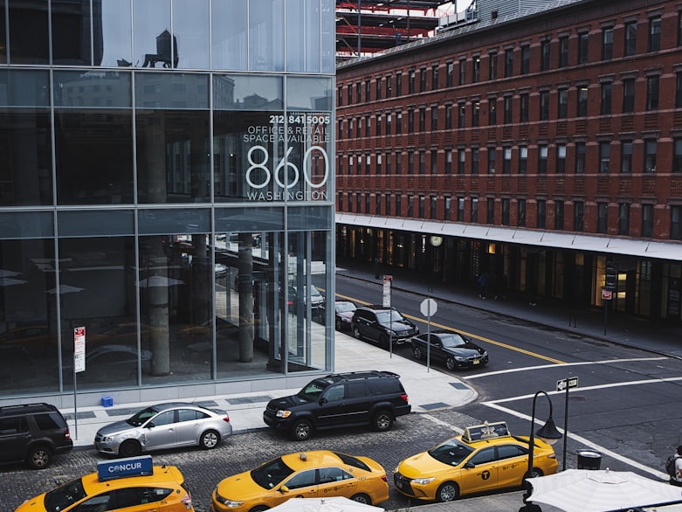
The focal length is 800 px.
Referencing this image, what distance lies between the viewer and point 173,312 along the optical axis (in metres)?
26.9

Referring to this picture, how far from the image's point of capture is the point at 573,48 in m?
47.0

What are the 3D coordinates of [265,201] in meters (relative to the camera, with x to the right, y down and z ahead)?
(-2.66, -1.91, 27.73)

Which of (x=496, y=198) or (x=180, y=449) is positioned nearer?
(x=180, y=449)

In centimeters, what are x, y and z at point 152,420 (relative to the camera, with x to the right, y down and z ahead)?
(-513, 448, 2149)

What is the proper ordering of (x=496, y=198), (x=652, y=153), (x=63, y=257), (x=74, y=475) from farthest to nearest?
(x=496, y=198), (x=652, y=153), (x=63, y=257), (x=74, y=475)

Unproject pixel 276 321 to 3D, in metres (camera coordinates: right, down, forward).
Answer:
(-2.31, 2.32, 28.32)

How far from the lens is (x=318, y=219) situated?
28473 millimetres

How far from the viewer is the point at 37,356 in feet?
83.1

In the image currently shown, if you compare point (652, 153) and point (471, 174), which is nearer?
point (652, 153)

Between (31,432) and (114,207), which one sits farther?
(114,207)

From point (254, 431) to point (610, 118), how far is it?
30.0 metres

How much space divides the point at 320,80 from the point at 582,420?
14.3m

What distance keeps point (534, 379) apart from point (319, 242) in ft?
32.6

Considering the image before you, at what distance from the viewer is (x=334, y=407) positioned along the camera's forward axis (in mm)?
23247

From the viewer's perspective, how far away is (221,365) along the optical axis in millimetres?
27629

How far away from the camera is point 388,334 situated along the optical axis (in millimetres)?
37143

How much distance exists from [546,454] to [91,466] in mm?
11544

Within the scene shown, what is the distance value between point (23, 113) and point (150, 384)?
31.7 feet

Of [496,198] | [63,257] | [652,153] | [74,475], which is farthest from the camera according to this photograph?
[496,198]

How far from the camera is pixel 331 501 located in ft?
44.8

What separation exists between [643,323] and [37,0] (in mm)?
33413

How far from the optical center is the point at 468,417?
25.6 m
